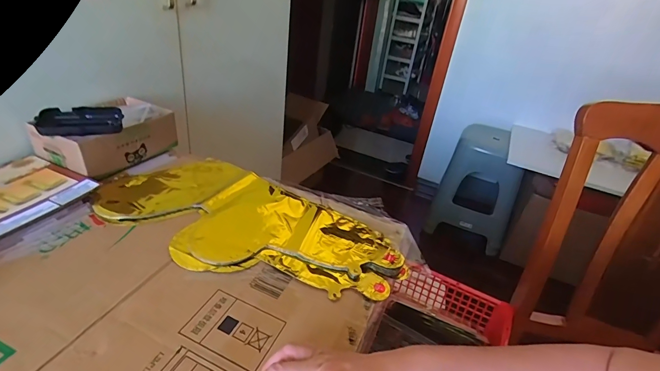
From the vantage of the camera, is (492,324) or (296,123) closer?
(492,324)

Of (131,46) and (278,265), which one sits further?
(131,46)

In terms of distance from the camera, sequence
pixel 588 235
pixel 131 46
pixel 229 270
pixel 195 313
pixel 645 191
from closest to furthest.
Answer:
pixel 195 313 < pixel 229 270 < pixel 645 191 < pixel 131 46 < pixel 588 235

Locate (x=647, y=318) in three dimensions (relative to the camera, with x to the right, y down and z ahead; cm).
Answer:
(68.1, 28.6, 77.0)

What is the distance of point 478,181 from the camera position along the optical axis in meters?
2.215

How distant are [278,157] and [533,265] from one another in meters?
1.137

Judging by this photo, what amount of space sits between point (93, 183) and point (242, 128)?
982 mm

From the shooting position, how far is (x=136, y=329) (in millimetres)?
363

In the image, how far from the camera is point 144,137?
24.83 inches

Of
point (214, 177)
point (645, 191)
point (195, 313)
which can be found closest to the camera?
point (195, 313)

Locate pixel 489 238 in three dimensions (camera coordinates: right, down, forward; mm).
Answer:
(844, 282, 1900)

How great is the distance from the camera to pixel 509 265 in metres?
1.895

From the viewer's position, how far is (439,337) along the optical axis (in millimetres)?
738

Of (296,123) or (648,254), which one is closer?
(648,254)

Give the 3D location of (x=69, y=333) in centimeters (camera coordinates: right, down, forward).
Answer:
(-25.3, 14.4, 35.0)

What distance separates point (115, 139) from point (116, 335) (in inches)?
13.53

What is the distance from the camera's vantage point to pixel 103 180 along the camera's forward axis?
57.4cm

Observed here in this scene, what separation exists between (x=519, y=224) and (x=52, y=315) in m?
1.926

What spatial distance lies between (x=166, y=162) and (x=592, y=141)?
0.792 metres

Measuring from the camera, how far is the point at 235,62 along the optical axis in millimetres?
1260

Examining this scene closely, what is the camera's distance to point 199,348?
35.7 centimetres

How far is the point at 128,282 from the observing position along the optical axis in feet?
1.338

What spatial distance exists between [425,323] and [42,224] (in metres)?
0.682
